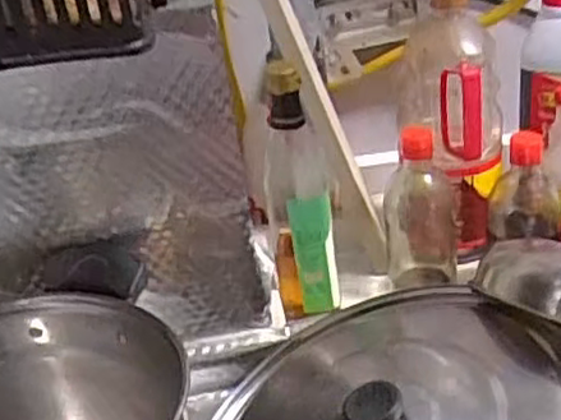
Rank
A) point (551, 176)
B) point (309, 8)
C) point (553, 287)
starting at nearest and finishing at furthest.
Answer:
point (553, 287) < point (551, 176) < point (309, 8)

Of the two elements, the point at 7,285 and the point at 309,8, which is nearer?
the point at 7,285

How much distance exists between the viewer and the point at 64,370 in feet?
2.295

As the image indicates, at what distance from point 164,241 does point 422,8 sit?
1.191 feet

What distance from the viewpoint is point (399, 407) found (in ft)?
1.954

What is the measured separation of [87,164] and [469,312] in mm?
329

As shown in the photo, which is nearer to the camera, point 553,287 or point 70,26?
point 70,26

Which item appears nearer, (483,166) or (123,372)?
(123,372)

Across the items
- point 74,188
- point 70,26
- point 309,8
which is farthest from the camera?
point 309,8

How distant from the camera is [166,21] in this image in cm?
65.1

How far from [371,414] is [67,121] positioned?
31.6cm

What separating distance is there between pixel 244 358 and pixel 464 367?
21.9 cm

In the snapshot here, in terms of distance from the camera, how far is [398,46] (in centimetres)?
92.2

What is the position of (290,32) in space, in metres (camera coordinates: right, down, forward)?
(0.012, -0.169, 0.840)

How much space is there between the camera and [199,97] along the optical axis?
0.681 metres

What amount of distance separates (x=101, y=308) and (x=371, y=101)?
1.478ft

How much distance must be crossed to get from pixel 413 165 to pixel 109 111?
29.5cm

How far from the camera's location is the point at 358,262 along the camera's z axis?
94.3 cm

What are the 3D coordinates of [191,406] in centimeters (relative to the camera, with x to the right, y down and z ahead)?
(-7.8, 17.5, 77.5)

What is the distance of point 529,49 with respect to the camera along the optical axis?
0.855 m

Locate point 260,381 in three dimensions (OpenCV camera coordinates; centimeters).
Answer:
(-1.7, 14.6, 73.4)

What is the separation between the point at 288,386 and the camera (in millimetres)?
696

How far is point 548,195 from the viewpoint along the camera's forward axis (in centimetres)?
80.2
